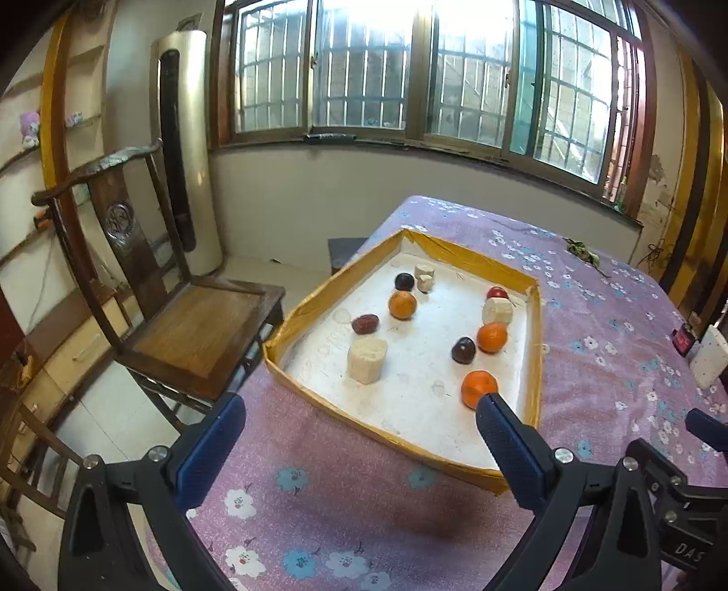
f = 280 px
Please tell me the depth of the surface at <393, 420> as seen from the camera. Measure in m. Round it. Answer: 0.22 m
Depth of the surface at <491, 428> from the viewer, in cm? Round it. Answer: 9 cm
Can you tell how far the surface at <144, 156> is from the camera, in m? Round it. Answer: 0.53 m
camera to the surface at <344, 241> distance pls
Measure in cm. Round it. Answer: 112 cm
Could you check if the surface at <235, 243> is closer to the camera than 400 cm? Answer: yes
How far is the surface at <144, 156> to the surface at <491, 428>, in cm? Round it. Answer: 94 cm
